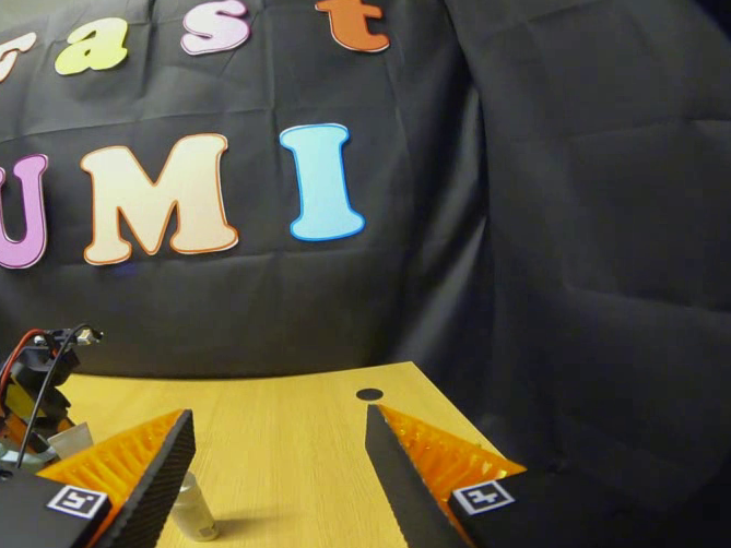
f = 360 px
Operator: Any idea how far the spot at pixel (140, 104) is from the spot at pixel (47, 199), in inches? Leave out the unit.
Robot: 14.6
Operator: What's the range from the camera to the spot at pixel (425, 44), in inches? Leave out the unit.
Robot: 33.4
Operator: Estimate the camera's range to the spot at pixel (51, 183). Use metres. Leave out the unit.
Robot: 0.578
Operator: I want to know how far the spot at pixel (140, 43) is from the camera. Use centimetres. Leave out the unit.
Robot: 65.7
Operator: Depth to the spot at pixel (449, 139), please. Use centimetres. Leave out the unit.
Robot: 87.8
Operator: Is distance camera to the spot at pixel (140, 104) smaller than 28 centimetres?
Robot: no
